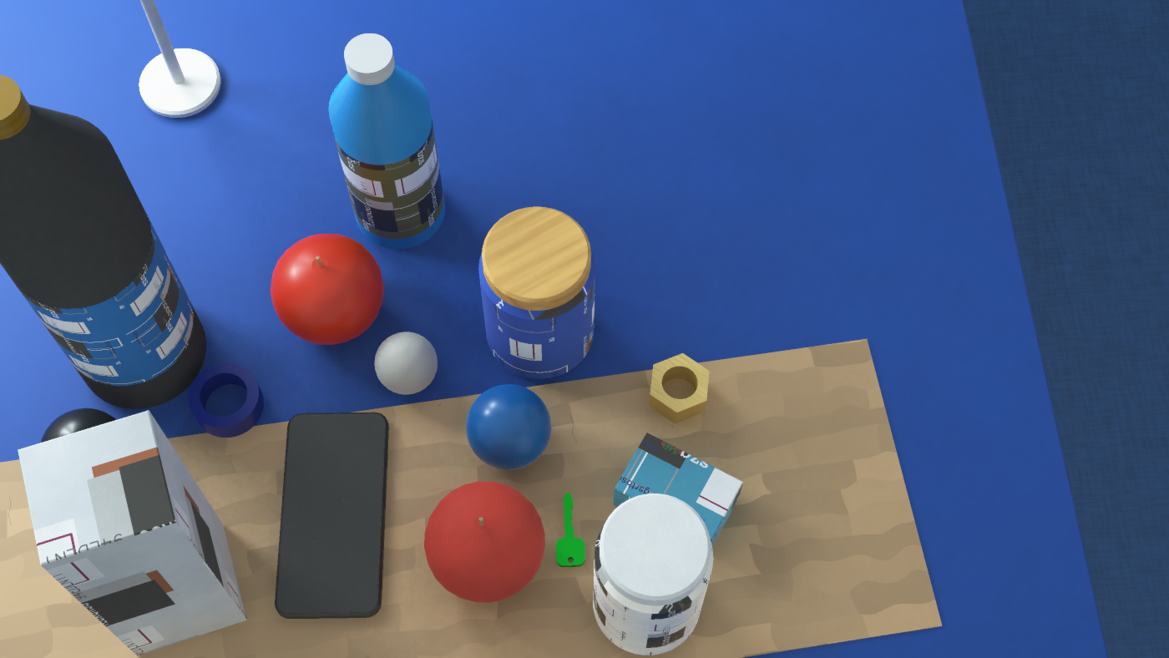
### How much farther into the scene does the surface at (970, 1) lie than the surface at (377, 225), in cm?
About 96.7 cm

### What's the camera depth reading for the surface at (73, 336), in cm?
About 95.5 cm

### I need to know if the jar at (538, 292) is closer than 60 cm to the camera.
No

